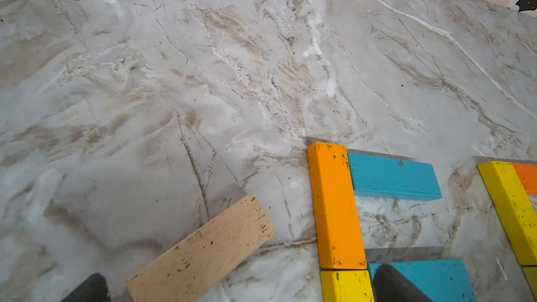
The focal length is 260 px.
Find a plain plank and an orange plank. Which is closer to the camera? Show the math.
Plain plank: pixel (171, 283), depth: about 14.1 cm
Orange plank: pixel (340, 245), depth: about 17.7 cm
Compare the depths: 14.1 < 17.7
Closer: plain plank
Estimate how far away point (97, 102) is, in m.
0.183
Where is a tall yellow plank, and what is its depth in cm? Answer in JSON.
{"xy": [533, 248], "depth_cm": 22.7}
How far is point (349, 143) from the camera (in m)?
0.234
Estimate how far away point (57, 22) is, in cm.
19.9
